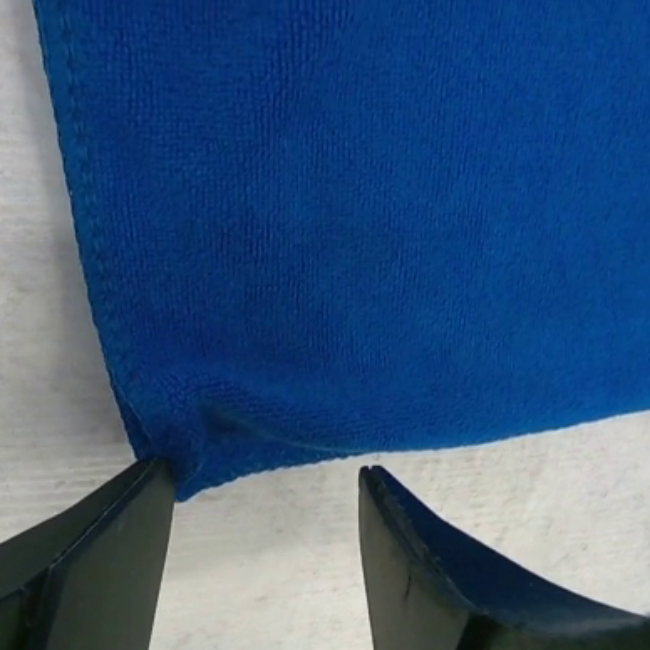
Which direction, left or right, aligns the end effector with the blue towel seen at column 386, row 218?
Right!

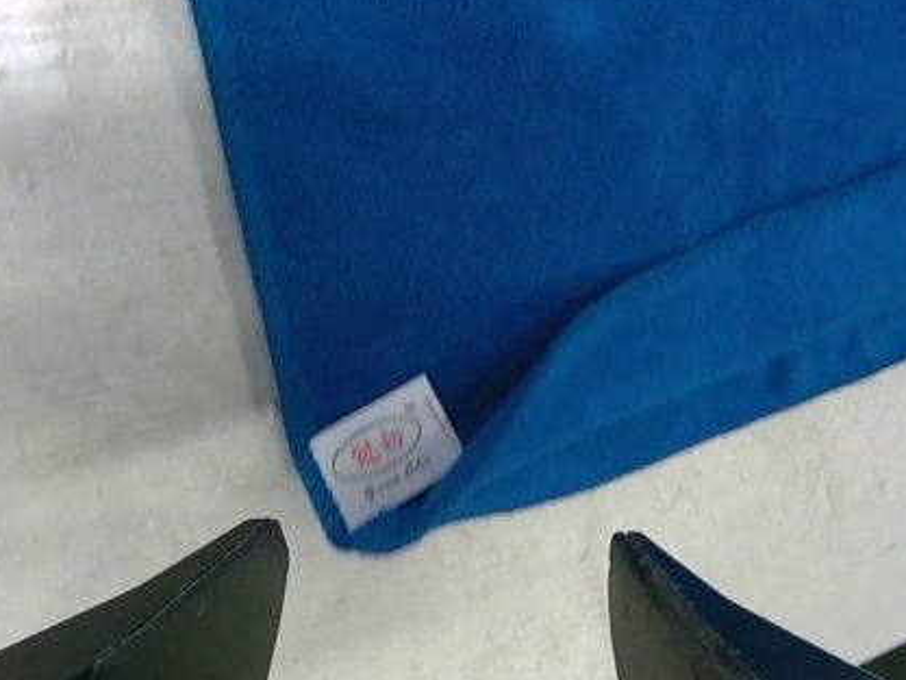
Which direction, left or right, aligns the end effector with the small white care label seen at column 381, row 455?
Left!

